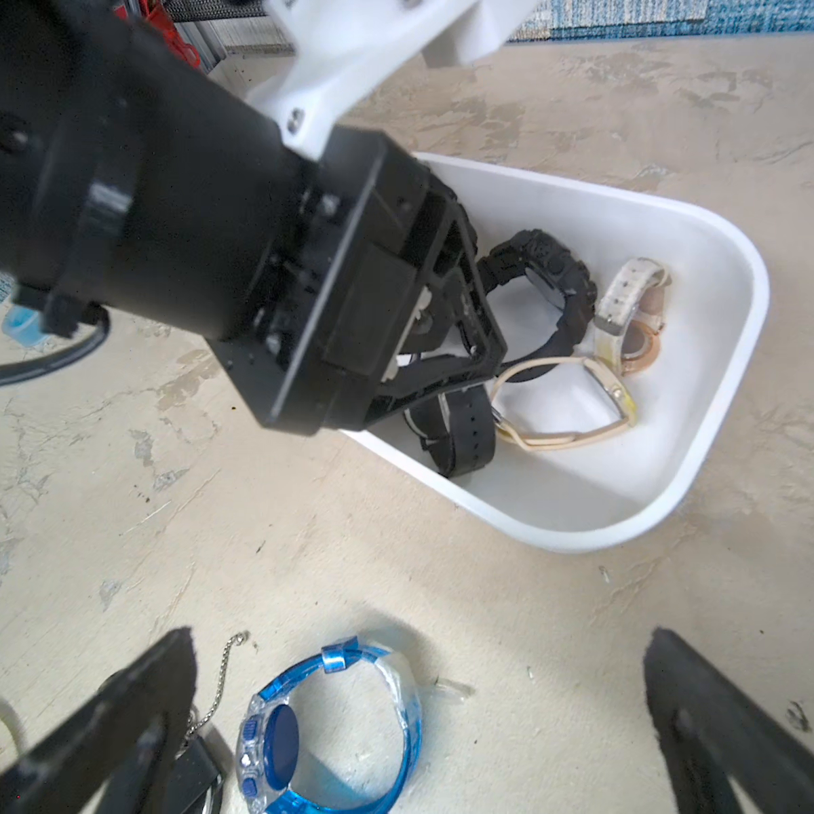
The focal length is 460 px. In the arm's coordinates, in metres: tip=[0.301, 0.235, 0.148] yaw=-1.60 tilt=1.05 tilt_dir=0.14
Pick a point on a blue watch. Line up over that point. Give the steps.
Blue watch: pixel (268, 733)
Where the gripper would land: (510, 691)
Gap right in the picture ≈ -0.102 m
Gap up in the picture ≈ -0.015 m
Picture right, in the arm's axes = (cos(yaw), sin(yaw)) = (cos(-1.60), sin(-1.60)) = (-0.029, -1.000)
Picture up, in the arm's axes = (-sin(yaw), cos(yaw)) = (1.000, -0.029)
Move = gap right × picture right + gap up × picture up = -0.102 × (-0.029, -1.000) + (-0.015) × (1.000, -0.029) = (-0.012, 0.102) m
Target = tip + move = (0.301, 0.235) + (-0.012, 0.102) = (0.289, 0.337) m
Length of the move = √((-0.012)² + 0.102²) = 0.103 m
Lined up before moving (within 0.02 m)? 0.103 ≥ 0.02, so no
